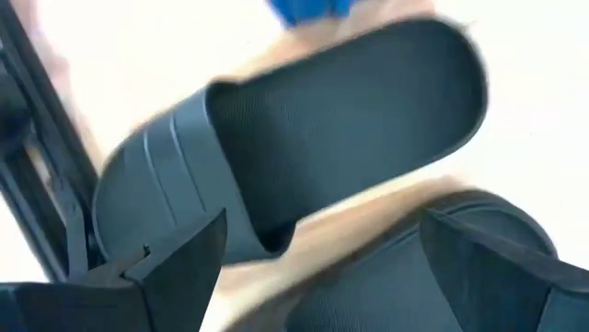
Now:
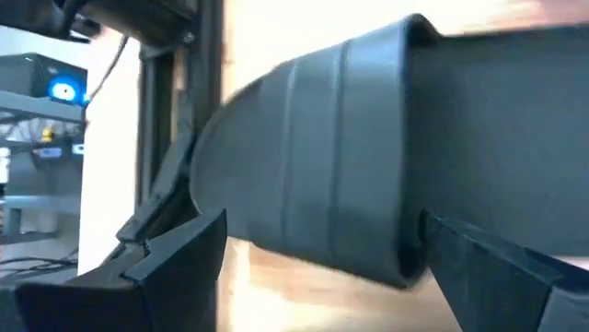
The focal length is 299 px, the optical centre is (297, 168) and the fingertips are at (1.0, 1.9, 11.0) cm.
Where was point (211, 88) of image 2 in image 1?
[80, 166]
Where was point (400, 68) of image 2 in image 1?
[209, 118]
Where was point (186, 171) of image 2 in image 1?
[91, 243]
